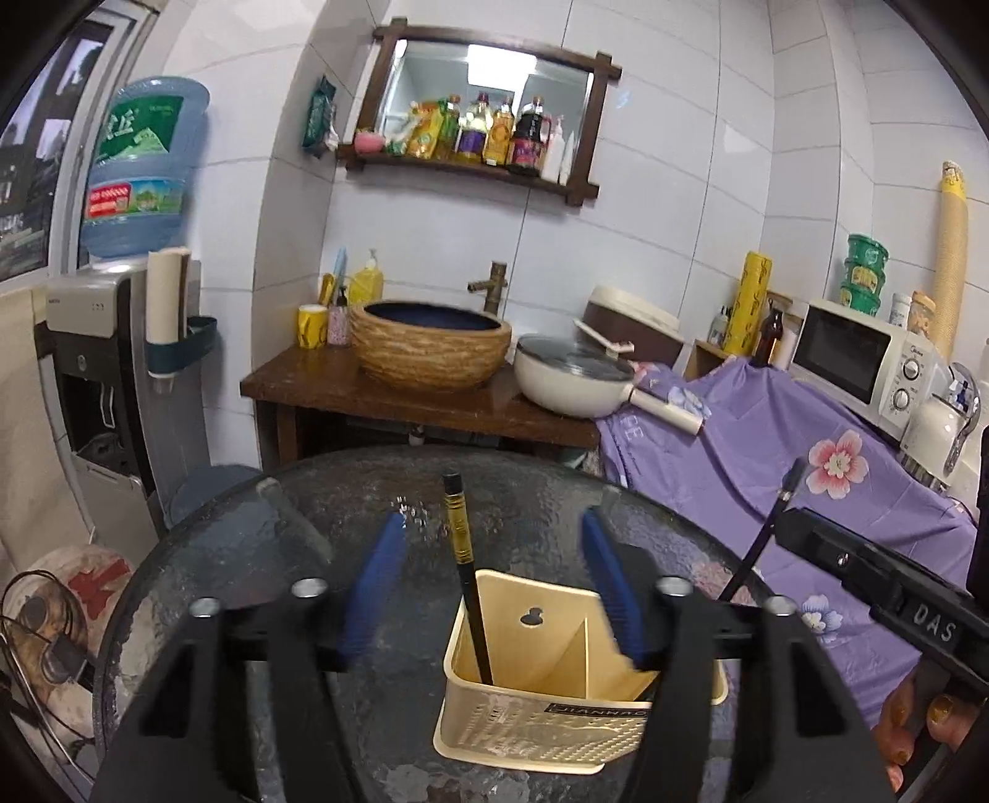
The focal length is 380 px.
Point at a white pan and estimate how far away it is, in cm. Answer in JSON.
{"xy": [574, 377], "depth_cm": 75.9}
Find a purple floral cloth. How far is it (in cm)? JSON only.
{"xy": [803, 494], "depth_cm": 60.7}
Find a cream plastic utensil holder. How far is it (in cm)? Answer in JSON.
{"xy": [544, 710], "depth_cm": 13.3}
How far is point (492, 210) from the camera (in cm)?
100.8
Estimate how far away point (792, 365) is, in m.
0.84
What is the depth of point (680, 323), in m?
1.19
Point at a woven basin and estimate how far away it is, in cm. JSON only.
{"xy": [432, 345], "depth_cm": 72.7}
